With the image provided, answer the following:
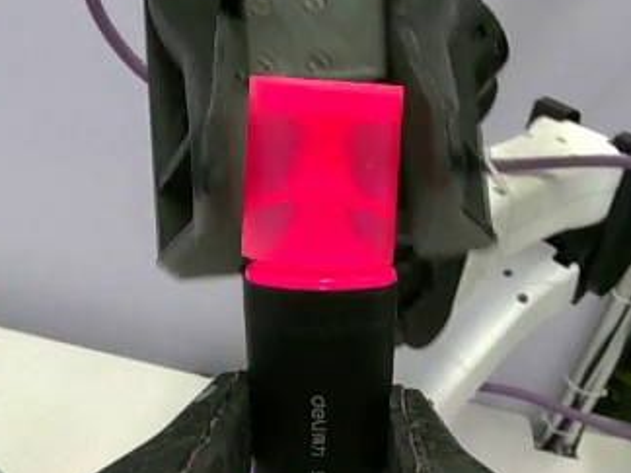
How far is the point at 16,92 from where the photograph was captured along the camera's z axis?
706mm

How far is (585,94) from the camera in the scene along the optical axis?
2.145ft

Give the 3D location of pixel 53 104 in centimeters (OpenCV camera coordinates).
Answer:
(-23.3, -11.6, 70.9)

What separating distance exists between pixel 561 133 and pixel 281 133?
380 millimetres

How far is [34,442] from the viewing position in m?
0.62

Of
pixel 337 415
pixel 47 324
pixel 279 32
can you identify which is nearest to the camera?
pixel 337 415

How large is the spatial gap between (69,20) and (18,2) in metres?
0.04

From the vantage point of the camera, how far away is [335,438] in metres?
0.11

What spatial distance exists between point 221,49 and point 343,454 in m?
0.10

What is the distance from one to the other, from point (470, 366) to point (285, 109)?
38.8 cm

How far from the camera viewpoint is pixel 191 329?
79.0cm

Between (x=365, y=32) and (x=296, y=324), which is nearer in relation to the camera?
(x=296, y=324)

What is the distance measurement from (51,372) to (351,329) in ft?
2.08

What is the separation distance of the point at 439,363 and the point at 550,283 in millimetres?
92

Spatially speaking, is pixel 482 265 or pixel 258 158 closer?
pixel 258 158

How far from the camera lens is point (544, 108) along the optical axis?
0.51 meters

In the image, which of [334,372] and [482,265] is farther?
[482,265]

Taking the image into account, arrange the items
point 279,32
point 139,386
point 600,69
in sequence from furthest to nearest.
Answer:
point 139,386 > point 600,69 > point 279,32

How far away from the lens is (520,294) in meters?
0.50

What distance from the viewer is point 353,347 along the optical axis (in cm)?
13.1

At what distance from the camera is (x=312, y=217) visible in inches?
5.24

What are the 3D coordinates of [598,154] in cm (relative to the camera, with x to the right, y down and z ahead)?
(17.1, -4.9, 45.9)

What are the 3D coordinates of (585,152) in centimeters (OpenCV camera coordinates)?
(16.4, -5.0, 46.4)
